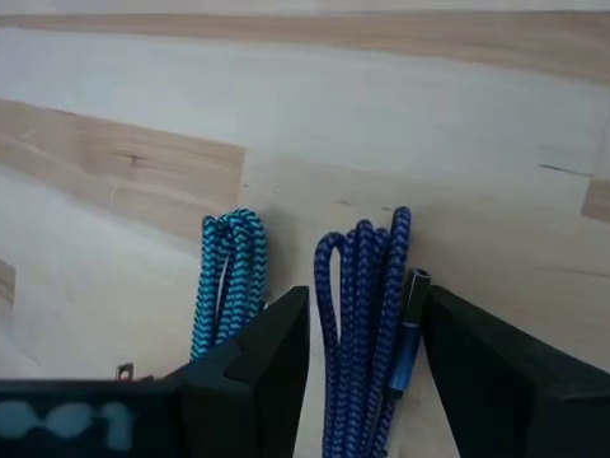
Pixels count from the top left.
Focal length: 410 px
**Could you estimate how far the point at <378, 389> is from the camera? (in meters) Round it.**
About 0.10 metres.

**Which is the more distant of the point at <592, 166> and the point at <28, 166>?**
The point at <28, 166>.

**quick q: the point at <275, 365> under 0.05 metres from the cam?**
No.

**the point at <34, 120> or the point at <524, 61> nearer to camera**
The point at <524, 61>.

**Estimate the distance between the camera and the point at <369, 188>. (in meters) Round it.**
About 0.11 metres.

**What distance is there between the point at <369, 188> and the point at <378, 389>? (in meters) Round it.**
About 0.05 metres.

